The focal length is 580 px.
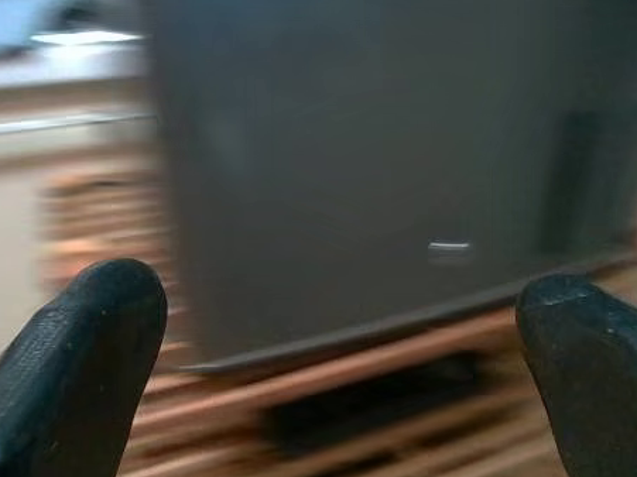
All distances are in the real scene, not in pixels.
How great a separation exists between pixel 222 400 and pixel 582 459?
1.058ft

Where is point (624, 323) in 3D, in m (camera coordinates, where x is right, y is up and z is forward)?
(0.040, -0.011, 0.076)

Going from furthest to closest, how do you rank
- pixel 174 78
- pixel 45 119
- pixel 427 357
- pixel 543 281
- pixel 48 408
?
pixel 45 119, pixel 427 357, pixel 174 78, pixel 543 281, pixel 48 408

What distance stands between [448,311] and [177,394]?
20.4 cm

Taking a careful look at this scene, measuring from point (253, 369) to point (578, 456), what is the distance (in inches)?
12.67

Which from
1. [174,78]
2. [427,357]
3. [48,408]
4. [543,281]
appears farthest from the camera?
[427,357]

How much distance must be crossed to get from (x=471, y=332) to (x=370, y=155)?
7.01 inches

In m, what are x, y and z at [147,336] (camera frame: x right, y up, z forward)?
(-0.028, -0.016, 0.093)

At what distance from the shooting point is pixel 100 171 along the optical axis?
0.727m

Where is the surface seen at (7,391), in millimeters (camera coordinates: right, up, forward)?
(-33, -17, 61)

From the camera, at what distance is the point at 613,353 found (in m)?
0.076

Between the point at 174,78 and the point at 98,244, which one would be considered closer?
the point at 174,78

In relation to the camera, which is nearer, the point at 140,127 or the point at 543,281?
the point at 543,281

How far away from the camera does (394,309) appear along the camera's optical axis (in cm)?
41.2

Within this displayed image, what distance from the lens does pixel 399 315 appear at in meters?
0.416

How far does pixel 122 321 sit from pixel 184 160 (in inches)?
9.43

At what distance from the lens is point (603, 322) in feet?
0.259

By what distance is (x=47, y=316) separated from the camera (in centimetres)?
7.2

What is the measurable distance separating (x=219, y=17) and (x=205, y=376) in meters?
0.230

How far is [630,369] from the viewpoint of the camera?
7.3 cm

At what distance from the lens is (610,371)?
3.02 inches

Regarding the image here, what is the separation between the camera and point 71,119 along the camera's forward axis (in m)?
0.706
